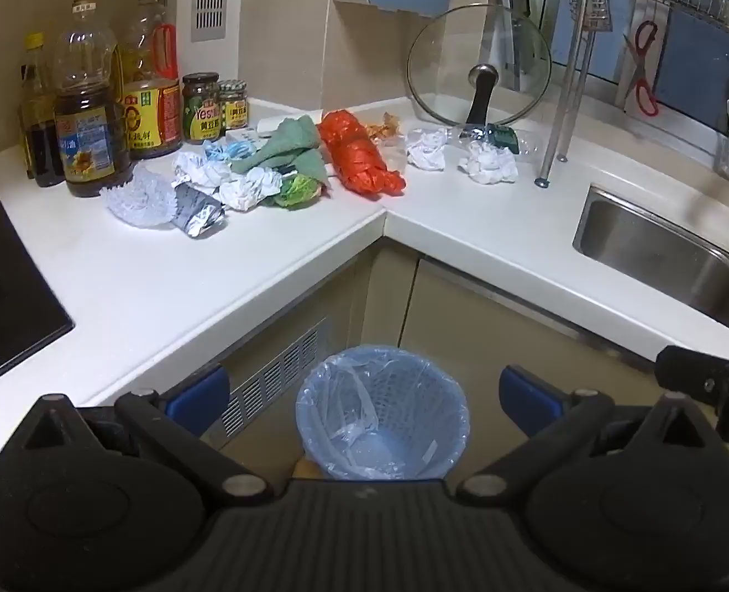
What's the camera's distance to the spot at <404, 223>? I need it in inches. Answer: 20 in.
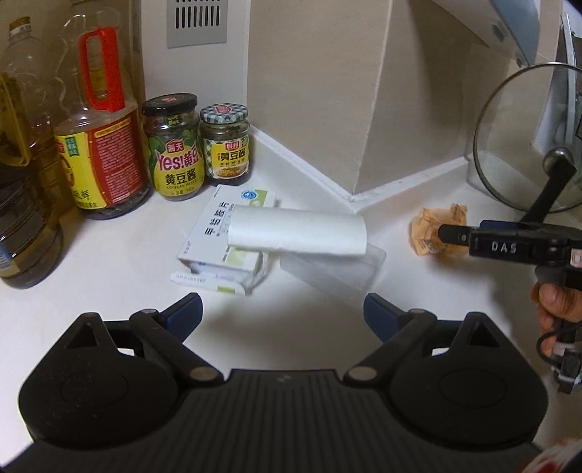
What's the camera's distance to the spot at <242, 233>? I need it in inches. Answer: 8 in.
